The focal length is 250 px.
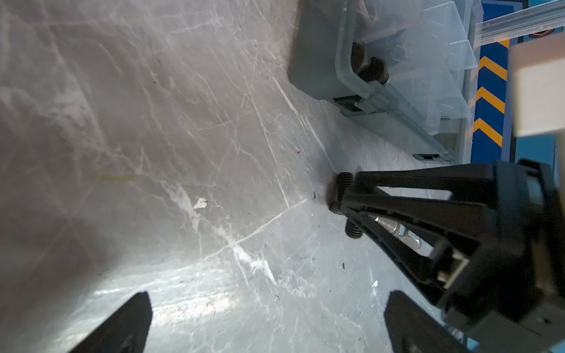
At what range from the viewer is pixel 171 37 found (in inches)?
4.60

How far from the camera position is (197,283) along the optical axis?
0.139 meters

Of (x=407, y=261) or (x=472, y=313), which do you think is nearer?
(x=472, y=313)

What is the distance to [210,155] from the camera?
13.7cm

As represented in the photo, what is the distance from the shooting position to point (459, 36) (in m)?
0.285

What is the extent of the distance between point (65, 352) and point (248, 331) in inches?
3.92

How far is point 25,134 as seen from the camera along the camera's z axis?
85 millimetres

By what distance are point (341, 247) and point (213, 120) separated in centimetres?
16.9

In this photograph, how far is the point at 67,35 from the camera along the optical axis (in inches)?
3.53

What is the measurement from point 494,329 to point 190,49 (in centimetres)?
20.3

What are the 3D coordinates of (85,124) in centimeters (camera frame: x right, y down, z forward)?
(-8.1, -2.0, 9.7)

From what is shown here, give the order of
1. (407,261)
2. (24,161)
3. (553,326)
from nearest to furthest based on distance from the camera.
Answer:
(24,161) < (553,326) < (407,261)

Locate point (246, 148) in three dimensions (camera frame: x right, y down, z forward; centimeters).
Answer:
(-2.3, -1.7, 15.4)

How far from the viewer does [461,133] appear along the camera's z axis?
0.347 meters

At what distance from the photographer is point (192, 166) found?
130 mm

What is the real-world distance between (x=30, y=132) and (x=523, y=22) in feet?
3.113

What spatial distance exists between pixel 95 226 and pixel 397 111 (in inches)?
7.84

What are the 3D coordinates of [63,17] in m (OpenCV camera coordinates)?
(-0.085, -0.058, 0.089)

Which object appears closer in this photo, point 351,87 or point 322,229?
point 351,87

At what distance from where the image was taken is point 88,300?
10.3 cm

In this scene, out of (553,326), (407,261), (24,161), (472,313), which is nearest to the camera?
(24,161)

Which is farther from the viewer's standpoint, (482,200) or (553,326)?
(482,200)

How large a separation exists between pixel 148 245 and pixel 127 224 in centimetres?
1.4
